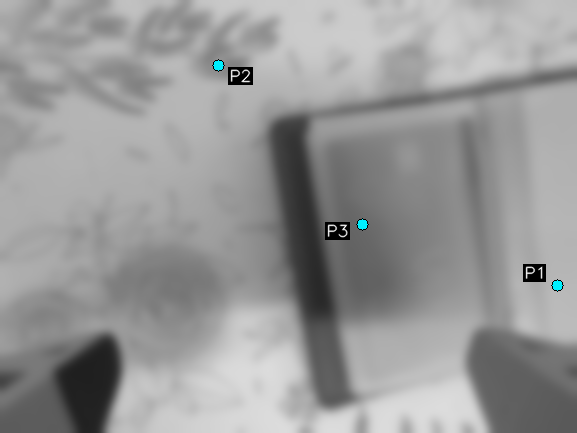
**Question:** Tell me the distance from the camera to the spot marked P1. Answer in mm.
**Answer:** about 132 millimeters

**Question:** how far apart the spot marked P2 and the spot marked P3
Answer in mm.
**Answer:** about 72 millimeters

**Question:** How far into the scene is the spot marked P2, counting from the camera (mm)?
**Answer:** about 119 millimeters

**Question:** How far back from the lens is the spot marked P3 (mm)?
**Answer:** about 119 millimeters

